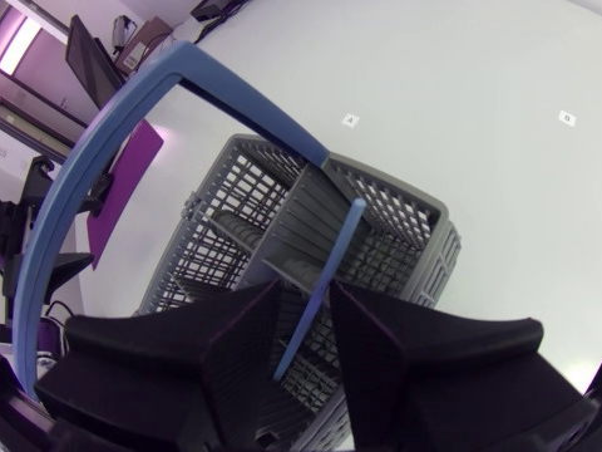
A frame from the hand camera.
Question: Need to know the nearer one: point (305, 180) or point (499, 79).
Answer: point (305, 180)

Question: camera to point (136, 222) distance pls
A rough figure will do.
Answer: 474 mm

Question: Less than 580 mm from the camera: is that where point (317, 23) is?
Answer: yes

